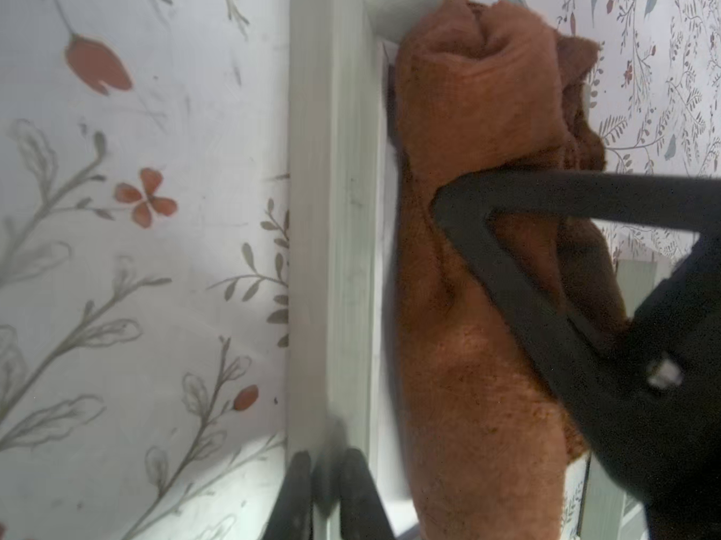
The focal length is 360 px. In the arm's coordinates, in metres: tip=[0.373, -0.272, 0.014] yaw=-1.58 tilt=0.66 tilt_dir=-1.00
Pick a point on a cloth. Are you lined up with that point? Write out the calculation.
Cloth: pixel (474, 337)
Going straight down, the gripper lands at: (311, 442)
Offset right in the image ≈ 0.042 m
Offset up in the image ≈ 0.028 m
Image right, in the arm's axes = (cos(yaw), sin(yaw)) = (cos(-1.58), sin(-1.58)) = (-0.009, -1.000)
Image up, in the arm's axes = (-sin(yaw), cos(yaw)) = (1.000, -0.009)
Move = offset right × image right + offset up × image up = 0.042 × (-0.009, -1.000) + 0.028 × (1.000, -0.009) = (0.028, -0.042) m
Target = tip + move = (0.373, -0.272) + (0.028, -0.042) = (0.401, -0.314) m
Distance to move = √(0.028² + (-0.042)²) = 0.050 m
Lined up (within 0.02 m)? 0.050 ≥ 0.02, so no
